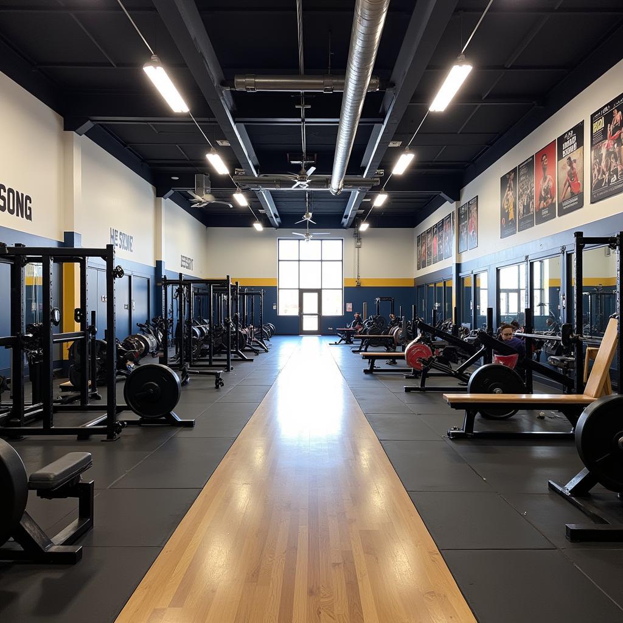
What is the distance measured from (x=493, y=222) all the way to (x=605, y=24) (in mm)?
4707

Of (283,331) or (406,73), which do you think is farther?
(283,331)

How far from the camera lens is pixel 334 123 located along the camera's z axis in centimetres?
834

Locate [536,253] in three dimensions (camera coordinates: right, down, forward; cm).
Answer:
(387, -100, 812)

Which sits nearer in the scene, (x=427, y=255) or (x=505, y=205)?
(x=505, y=205)

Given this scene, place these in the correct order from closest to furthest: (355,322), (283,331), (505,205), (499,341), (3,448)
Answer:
(3,448) → (499,341) → (505,205) → (355,322) → (283,331)

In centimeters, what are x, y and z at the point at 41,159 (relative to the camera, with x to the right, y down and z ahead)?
(-436, -245, 763)

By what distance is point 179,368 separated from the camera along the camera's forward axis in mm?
7805

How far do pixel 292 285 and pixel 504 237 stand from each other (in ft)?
36.5

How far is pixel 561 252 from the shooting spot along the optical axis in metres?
7.25

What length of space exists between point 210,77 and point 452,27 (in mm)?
3183

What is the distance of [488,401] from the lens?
4.03 metres

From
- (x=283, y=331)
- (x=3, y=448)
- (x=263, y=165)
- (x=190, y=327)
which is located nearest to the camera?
(x=3, y=448)

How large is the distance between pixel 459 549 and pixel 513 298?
7.89m

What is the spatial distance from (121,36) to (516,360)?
648 centimetres

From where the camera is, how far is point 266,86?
20.9 ft

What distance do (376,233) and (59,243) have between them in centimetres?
1329

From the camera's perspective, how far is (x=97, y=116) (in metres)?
8.17

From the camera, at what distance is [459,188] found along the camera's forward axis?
12750mm

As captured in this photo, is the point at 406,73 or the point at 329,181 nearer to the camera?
the point at 406,73

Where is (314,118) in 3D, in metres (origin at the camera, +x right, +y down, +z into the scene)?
(0.06, -3.30, 8.11)

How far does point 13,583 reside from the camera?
2.00m

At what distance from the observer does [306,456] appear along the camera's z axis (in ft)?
12.1
